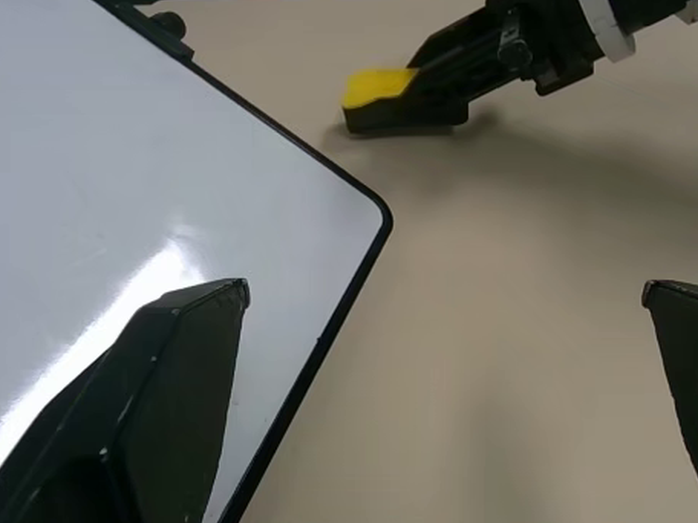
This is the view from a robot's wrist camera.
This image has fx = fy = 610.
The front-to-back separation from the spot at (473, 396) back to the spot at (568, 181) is 0.085 m.
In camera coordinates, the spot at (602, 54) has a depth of 0.262 m.
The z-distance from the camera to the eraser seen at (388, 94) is 0.316 m.
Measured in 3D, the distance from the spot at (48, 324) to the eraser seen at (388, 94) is 0.213 m.
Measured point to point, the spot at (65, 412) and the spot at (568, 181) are 0.258 m apart.
